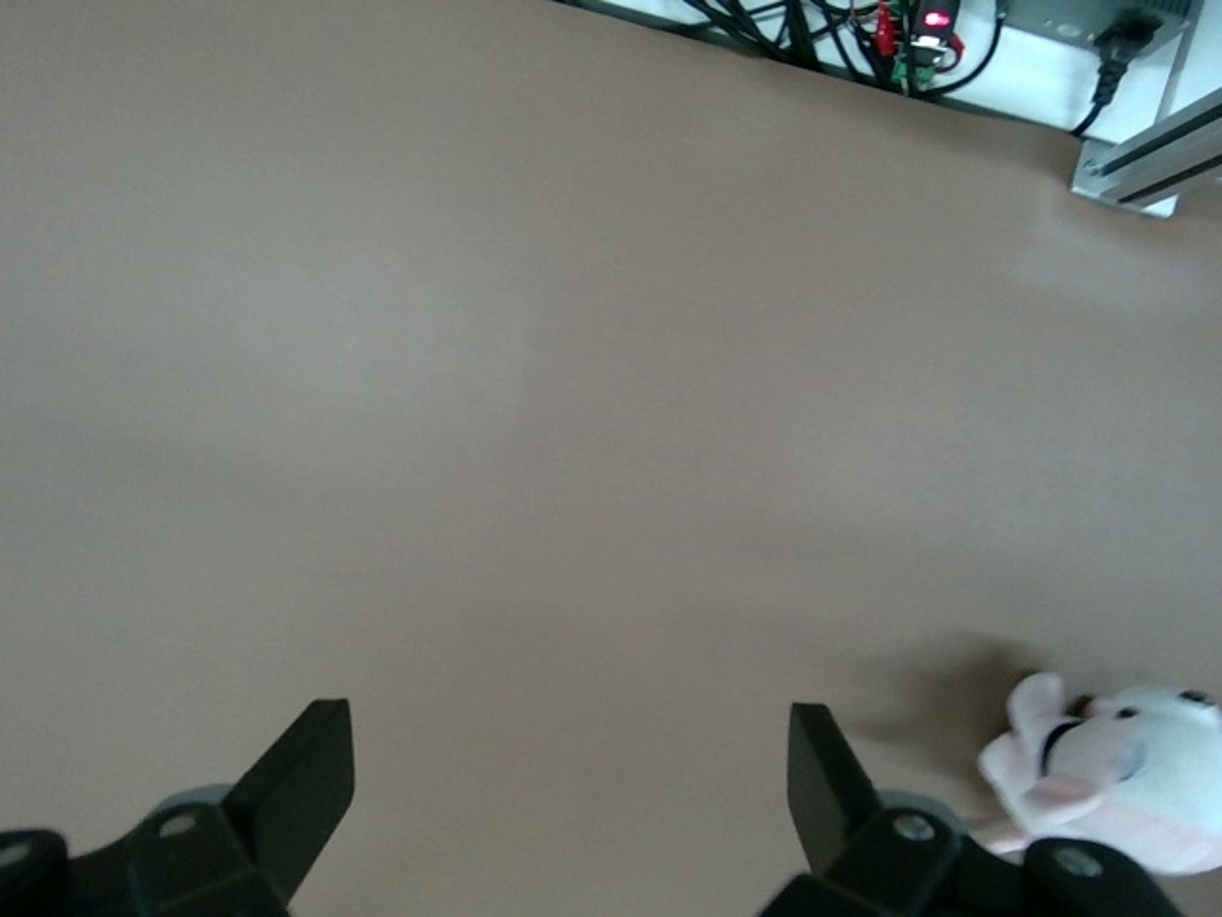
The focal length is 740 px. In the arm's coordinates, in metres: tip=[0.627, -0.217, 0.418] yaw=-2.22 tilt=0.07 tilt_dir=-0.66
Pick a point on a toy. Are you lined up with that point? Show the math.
Toy: pixel (1127, 774)
Where the gripper would land: (605, 536)
Offset right in the picture ≈ 0.313 m
Offset up in the picture ≈ -0.134 m
Picture right, in the arm's axes = (cos(yaw), sin(yaw)) = (cos(-2.22), sin(-2.22)) = (-0.605, -0.797)
Picture up, in the arm's axes = (-sin(yaw), cos(yaw)) = (0.797, -0.605)
Move = offset right × picture right + offset up × picture up = 0.313 × (-0.605, -0.797) + (-0.134) × (0.797, -0.605) = (-0.296, -0.168) m
Target = tip + move = (0.627, -0.217) + (-0.296, -0.168) = (0.331, -0.385) m
Length of the move = √((-0.296)² + (-0.168)²) = 0.340 m
Lined up (within 0.02 m)? 0.340 ≥ 0.02, so no
